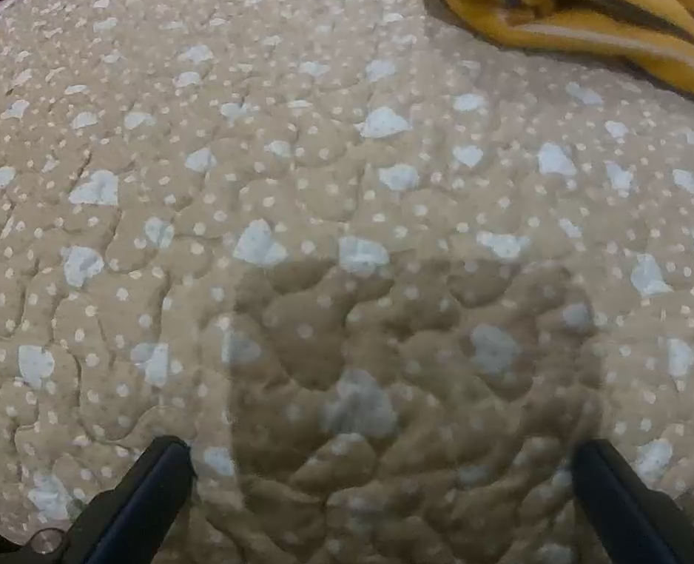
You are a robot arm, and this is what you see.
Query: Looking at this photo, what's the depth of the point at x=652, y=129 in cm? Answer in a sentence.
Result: The camera is 16.5cm from the point at x=652, y=129.
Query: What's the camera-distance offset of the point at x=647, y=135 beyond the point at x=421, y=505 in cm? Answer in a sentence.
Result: The point at x=647, y=135 is farther by 6.4cm.
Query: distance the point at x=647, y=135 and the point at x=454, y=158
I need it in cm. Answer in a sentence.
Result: It's about 10.0cm.
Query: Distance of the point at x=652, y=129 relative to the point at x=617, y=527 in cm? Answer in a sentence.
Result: It's about 17.3cm.
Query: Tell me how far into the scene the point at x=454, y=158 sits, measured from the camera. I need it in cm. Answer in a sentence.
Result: The depth is 14.5cm.
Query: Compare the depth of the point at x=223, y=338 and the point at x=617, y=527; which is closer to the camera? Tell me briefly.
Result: the point at x=617, y=527
